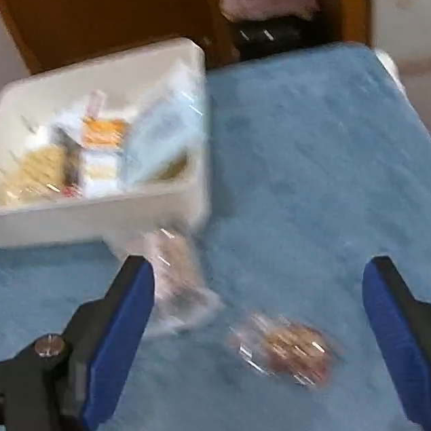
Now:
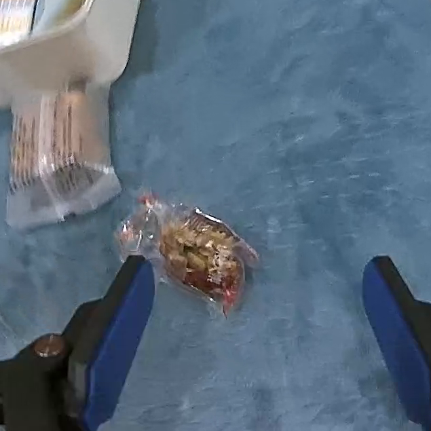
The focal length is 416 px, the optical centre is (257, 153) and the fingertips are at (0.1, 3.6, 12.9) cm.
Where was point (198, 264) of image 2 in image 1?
[298, 354]
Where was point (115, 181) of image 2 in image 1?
[218, 302]
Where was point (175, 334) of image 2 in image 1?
[274, 408]
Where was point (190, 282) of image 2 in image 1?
[291, 368]
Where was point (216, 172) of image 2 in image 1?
[296, 295]
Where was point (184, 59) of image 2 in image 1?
[256, 208]
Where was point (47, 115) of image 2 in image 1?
[155, 251]
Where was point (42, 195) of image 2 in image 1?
[155, 313]
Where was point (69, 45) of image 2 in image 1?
[175, 199]
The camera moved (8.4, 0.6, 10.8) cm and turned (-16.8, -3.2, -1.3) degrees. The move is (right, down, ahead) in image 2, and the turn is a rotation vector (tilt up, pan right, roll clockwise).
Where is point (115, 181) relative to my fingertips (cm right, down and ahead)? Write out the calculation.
In image 1: (218, 302)
Lens distortion: small
Without the rotation = (218, 302) rotated by (16.8, 3.2, 1.3) degrees = (241, 173)
Parallax in x = 241 − 115 = 126 px
Pixels from centre = 241 − 257 = -16 px
Depth = (focal length × move right − pixels from centre × move ahead) ÷ parallax = (416 × 8.4 − (-16) × 10.8) ÷ 126 = (3494.4 − (-172.8)) ÷ 126 = 3667.2 ÷ 126 = 29.1 cm
Right of the camera ≈ -10.4 cm
Down from the camera ≈ 2.0 cm
From the fingertips = (right, down, depth) − fingertips = (-10.4, 2.0, 29.1) − (0.1, 3.6, 12.9) = (-10.5, -1.6, 16.2) cm
Is that point where the fingertips would close? no
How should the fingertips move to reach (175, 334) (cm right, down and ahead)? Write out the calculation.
In image 1: (274, 408)
Lens distortion: too large to triangulate
Depth ≈ 24.1 cm
Right of the camera ≈ -5.2 cm
Down from the camera ≈ 11.4 cm
From the fingertips = (right, down, depth) − fingertips = (-5.2, 11.4, 24.1) − (0.1, 3.6, 12.9) = (-5.3, 7.8, 11.2) cm
Is that point where the fingertips would close? no
